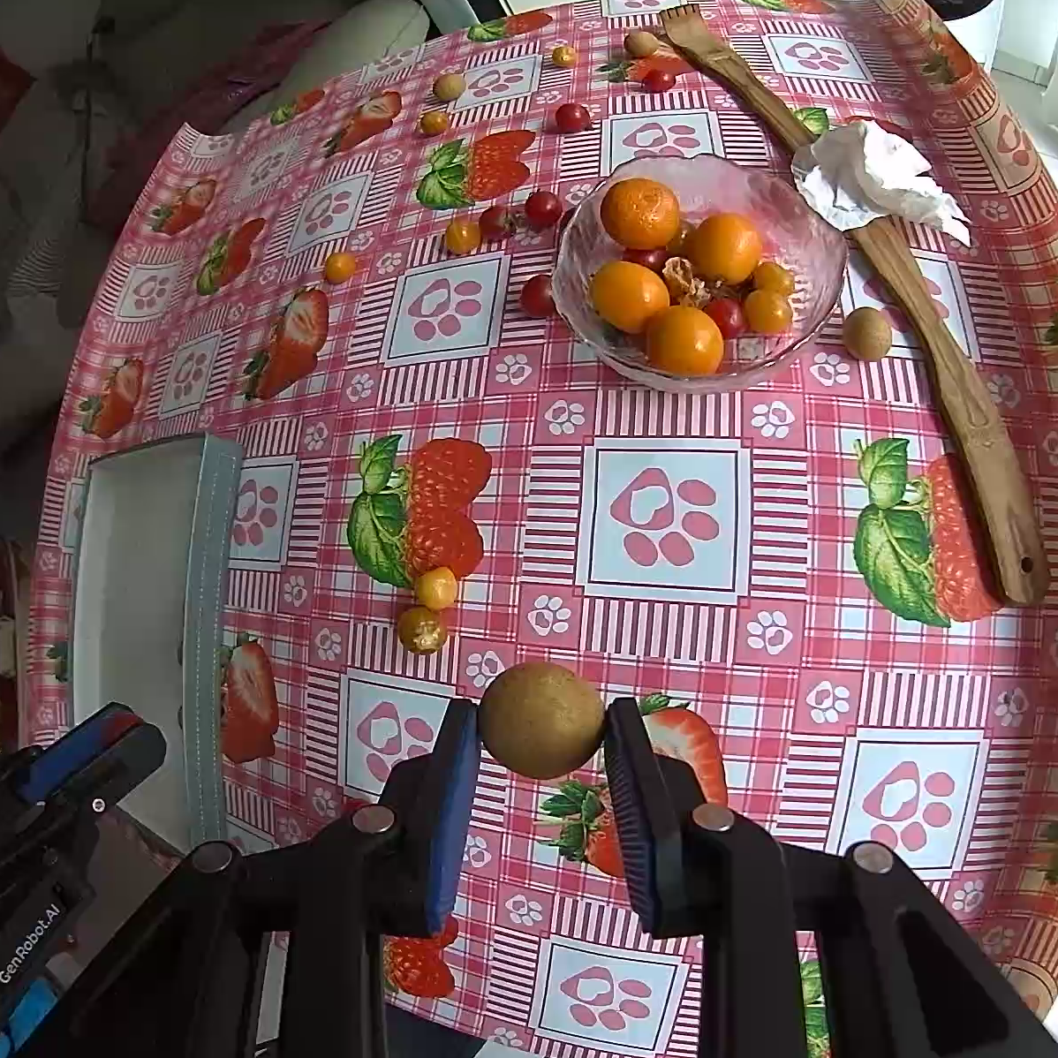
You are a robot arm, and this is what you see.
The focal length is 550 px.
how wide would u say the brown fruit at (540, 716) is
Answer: About 0.027 meters across.
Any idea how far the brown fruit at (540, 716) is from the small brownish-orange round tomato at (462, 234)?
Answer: That's roughly 0.281 meters.
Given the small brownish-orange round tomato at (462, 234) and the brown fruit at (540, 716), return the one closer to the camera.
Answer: The closer one is the brown fruit.
